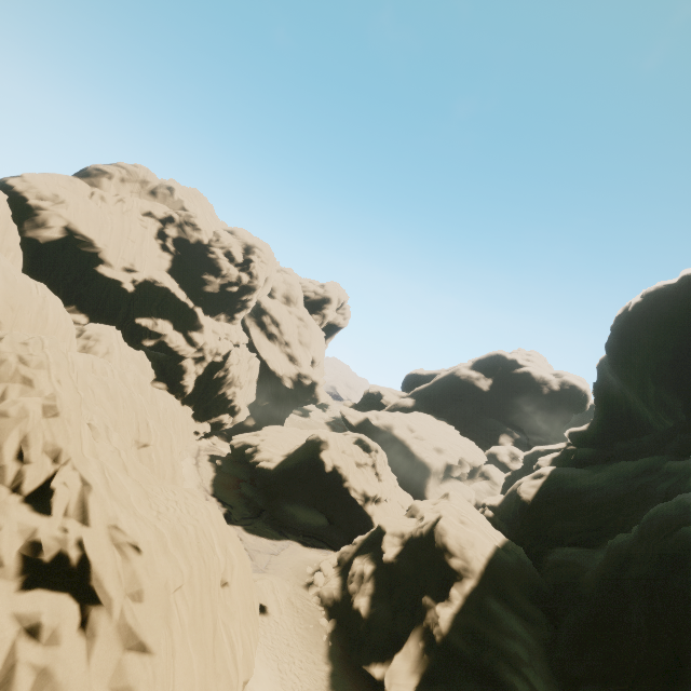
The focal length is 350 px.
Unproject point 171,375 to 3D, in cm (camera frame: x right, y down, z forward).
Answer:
(-2716, 462, 5381)

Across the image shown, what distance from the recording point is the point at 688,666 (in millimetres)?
17016

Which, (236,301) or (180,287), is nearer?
(180,287)

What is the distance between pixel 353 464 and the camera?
151 ft

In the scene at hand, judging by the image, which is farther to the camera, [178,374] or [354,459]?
[178,374]

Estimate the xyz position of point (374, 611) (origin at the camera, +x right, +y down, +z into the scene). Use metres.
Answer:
(2.21, 20.55, 26.67)

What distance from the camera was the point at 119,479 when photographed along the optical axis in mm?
15250

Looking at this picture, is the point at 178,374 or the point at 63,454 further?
the point at 178,374

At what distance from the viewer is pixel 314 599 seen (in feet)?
98.3

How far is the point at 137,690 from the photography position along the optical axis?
10.1m

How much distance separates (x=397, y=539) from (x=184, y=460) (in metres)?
31.7

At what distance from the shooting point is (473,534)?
97.0 feet

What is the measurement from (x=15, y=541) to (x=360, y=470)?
129 feet

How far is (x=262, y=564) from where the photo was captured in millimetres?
33000

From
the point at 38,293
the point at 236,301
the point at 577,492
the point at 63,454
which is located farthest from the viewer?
the point at 236,301

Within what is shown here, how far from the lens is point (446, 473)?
7506 cm

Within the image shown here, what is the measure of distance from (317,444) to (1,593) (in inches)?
1400

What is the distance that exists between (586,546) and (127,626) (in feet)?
117

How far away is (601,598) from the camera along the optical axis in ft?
74.7

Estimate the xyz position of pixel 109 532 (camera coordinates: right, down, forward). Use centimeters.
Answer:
(-852, 676, 1248)

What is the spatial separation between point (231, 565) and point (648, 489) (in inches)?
1425

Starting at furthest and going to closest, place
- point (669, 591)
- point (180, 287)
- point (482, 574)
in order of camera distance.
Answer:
point (180, 287) > point (482, 574) > point (669, 591)

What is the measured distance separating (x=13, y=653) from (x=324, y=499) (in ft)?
128
